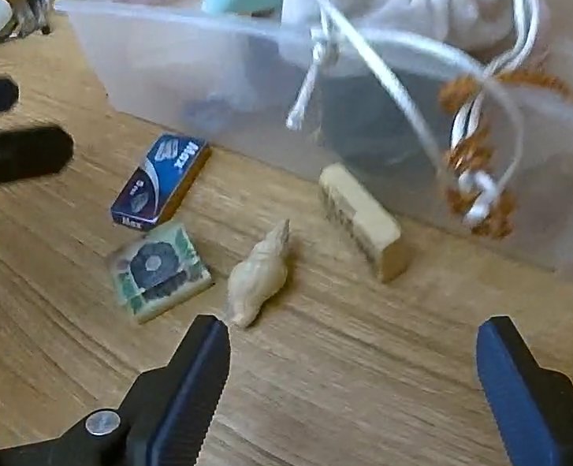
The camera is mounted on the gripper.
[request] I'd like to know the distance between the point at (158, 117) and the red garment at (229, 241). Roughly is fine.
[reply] Not in the image.
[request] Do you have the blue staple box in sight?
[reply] Yes.
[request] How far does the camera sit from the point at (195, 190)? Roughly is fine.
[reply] 211 millimetres.
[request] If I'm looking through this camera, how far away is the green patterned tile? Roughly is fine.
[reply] 172 millimetres.
